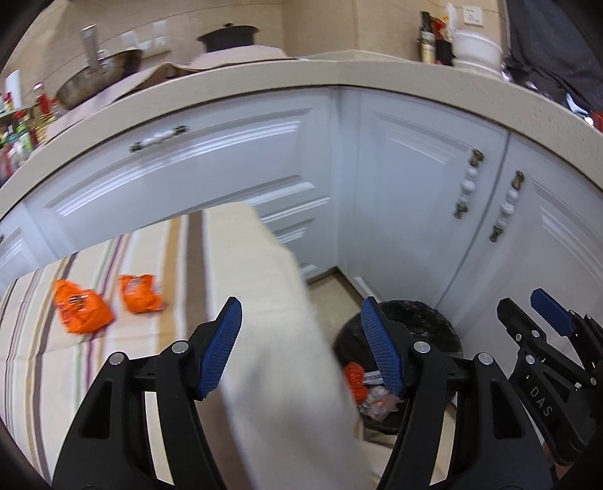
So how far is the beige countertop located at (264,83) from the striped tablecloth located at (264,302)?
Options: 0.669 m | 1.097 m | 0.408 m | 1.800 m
0.408 m
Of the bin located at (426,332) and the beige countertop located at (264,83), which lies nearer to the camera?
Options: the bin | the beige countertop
the beige countertop
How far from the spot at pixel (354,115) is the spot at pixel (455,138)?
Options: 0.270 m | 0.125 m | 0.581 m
0.270 m
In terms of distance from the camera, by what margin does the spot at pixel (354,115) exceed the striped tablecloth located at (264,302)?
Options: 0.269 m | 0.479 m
0.269 m
